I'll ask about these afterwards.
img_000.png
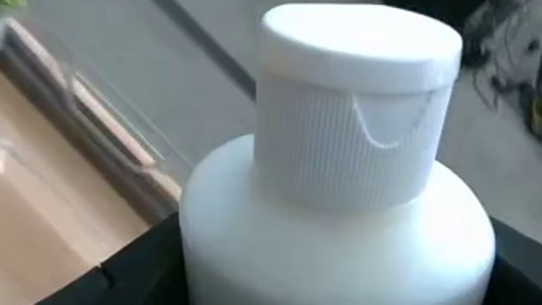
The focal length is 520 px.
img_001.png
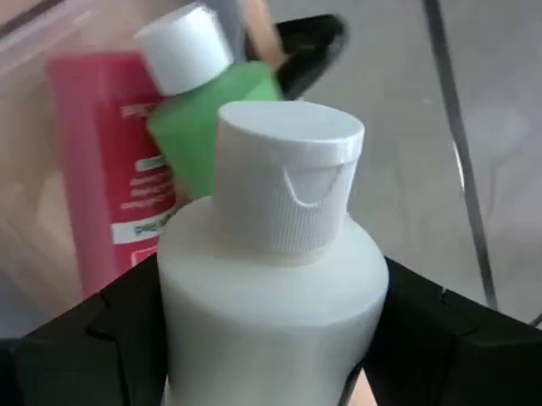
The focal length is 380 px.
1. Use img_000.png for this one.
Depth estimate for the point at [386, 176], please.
0.2 feet.
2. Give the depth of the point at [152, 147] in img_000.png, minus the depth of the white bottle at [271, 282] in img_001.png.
1.1 feet.
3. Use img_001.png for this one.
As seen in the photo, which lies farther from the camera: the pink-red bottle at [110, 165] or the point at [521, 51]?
The point at [521, 51].
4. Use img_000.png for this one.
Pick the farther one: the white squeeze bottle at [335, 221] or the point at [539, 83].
The point at [539, 83].
